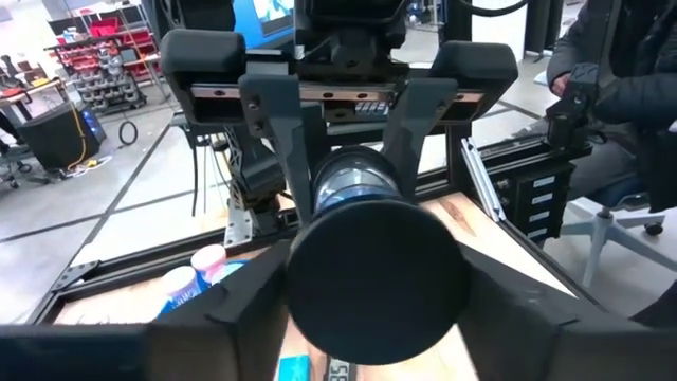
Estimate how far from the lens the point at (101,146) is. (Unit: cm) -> I'd say 406.0 cm.
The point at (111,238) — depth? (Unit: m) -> I'd estimate 2.360 m.
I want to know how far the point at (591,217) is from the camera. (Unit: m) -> Depth: 1.389 m.
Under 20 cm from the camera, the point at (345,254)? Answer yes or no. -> yes
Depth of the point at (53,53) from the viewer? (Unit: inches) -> 162.9 in or so.
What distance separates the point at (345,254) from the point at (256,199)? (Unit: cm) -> Approximately 50.3 cm.
